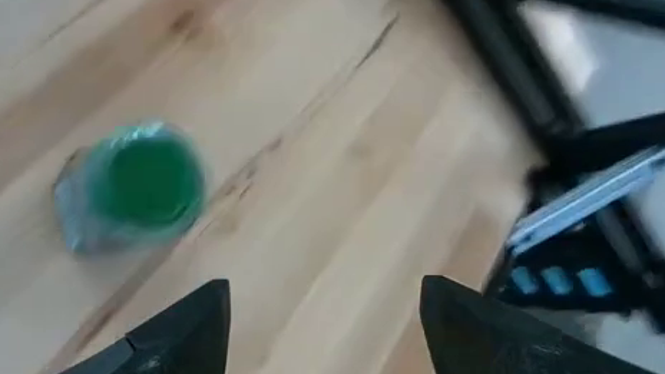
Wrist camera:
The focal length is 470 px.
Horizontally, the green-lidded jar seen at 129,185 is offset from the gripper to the left.
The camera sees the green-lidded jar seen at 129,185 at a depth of 0.163 metres.
